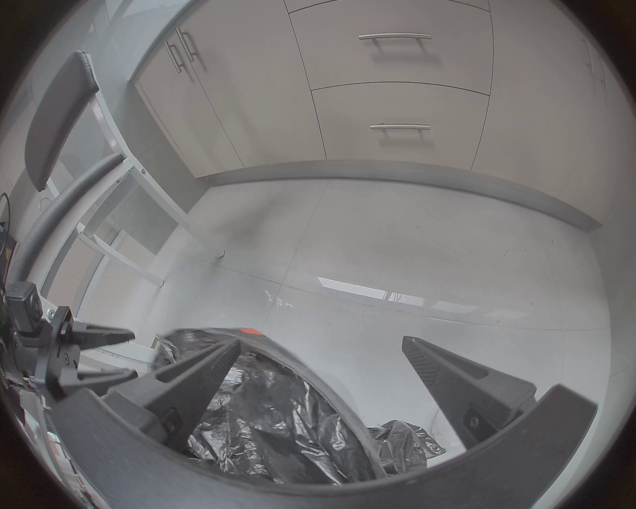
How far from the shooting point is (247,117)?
0.46m

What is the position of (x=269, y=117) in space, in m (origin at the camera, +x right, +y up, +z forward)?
(-0.154, 0.435, 0.448)

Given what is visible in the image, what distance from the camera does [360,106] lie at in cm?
35.3

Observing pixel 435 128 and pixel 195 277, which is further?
pixel 195 277

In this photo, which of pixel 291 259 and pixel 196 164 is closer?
pixel 291 259

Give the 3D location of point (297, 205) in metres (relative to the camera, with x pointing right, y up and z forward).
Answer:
(-0.073, 0.177, 0.608)

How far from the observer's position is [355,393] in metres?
0.27

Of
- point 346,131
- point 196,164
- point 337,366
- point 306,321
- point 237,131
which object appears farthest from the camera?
point 196,164

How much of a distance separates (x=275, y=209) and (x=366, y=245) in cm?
36.9

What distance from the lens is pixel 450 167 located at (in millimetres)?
421

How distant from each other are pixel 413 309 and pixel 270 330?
32.6 cm

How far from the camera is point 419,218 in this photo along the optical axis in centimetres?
45.5

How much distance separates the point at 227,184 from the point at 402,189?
88.8cm

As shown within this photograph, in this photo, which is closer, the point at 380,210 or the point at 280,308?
the point at 280,308

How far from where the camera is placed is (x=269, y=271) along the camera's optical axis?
47.3cm

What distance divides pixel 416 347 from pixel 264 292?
1.366 ft

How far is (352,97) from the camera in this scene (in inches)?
13.35

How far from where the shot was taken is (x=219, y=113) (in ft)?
1.50

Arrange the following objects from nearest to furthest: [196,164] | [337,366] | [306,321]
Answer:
1. [337,366]
2. [306,321]
3. [196,164]

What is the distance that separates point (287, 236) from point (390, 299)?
13.80 inches

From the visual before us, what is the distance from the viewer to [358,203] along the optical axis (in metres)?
0.54

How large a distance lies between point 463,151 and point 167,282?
1119 millimetres

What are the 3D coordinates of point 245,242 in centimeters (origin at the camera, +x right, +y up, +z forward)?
(-24.7, 4.1, 56.5)
